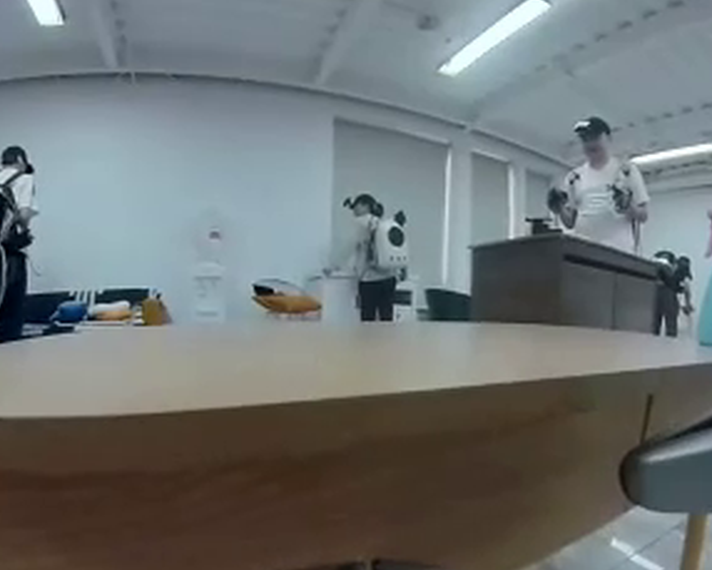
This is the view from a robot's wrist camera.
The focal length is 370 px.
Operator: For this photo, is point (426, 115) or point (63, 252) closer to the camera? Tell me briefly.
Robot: Closer: point (63, 252)
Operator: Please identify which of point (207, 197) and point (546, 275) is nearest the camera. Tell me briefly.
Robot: Closer: point (546, 275)
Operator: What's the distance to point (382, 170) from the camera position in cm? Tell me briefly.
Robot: Estimated at 415 cm.
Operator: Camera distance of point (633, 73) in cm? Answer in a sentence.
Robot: It's 299 cm away.
